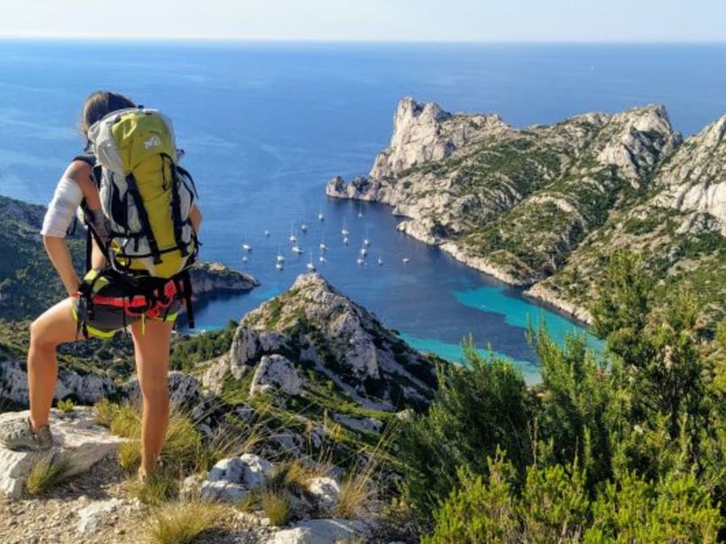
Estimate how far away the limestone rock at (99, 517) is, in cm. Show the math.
Endpoints: (76, 528), (122, 501)
Actual size: about 37.8 cm
Size in pixels = sqrt((122 - 76)^2 + (528 - 501)^2) = 53 px
Focal length: about 680 px
Distance = focal length * actual size / size in pixels = 680 * 37.8 / 53 = 485.0 cm
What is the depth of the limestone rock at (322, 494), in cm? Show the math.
Endpoints: (325, 476), (325, 509)
Actual size: about 27.4 cm
Size in pixels = 509 - 476 = 33 px
Distance = focal length * actual size / size in pixels = 680 * 27.4 / 33 = 564.6 cm
